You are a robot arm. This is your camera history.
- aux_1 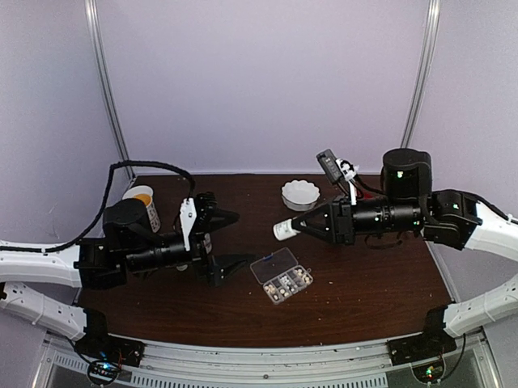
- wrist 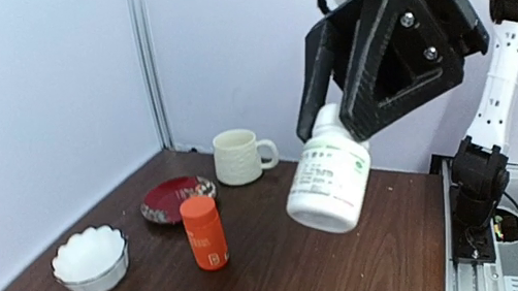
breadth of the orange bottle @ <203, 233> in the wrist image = 53 millimeters
